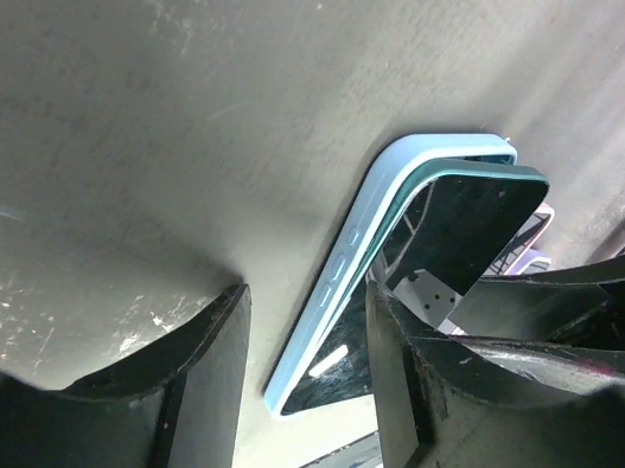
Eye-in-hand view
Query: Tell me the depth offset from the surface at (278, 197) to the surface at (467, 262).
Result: 0.062 m
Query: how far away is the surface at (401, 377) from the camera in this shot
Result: 0.092 m
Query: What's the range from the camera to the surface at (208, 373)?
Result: 0.093 m
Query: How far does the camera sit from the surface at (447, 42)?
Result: 0.129 m
